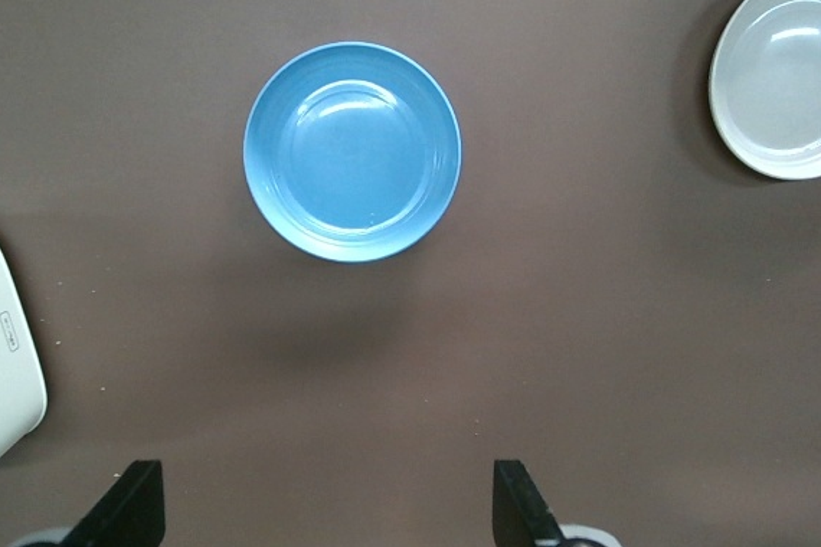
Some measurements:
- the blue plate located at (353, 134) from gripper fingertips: 40 centimeters
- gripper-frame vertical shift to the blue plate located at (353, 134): 15 centimeters up
